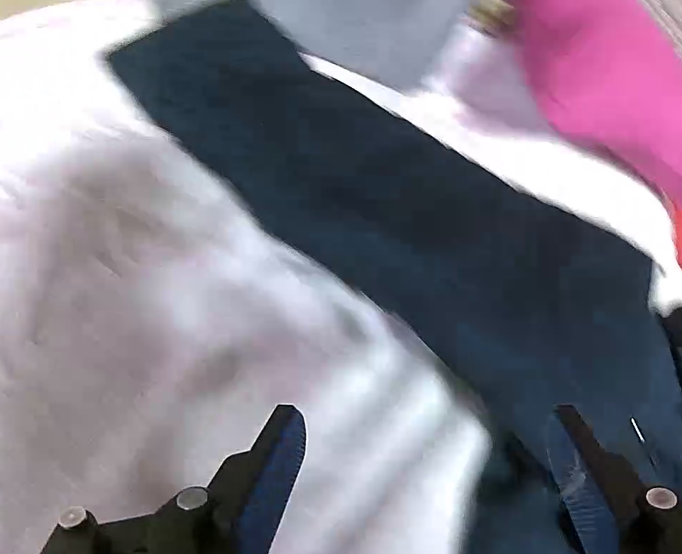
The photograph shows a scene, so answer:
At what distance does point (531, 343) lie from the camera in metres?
0.190

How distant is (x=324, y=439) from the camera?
17.0 centimetres

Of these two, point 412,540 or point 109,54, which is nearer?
point 412,540

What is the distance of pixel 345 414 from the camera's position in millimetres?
179

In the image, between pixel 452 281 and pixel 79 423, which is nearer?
pixel 79 423

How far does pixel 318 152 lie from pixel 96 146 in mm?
118

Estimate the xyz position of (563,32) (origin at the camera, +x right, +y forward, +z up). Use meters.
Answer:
(0.189, 0.311, 0.226)

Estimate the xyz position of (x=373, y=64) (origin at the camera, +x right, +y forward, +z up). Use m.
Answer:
(0.021, 0.340, 0.180)

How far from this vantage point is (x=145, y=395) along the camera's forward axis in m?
0.150

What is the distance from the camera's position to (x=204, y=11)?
0.244m

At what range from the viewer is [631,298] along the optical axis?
0.209 metres

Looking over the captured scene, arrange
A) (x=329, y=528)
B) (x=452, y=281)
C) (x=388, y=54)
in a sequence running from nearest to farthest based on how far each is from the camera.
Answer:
(x=329, y=528) < (x=452, y=281) < (x=388, y=54)

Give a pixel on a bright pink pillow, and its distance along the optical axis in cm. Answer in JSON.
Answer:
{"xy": [607, 74], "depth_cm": 29.6}

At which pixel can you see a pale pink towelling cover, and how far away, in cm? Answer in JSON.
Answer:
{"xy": [67, 309], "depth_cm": 15.1}

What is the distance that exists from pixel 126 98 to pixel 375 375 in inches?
8.04

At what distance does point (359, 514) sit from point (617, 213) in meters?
0.451

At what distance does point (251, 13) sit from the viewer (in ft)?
0.856

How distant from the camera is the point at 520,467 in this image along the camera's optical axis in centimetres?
19.0

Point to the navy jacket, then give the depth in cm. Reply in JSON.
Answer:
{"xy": [423, 224], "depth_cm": 21.2}

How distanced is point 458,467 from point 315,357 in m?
0.084
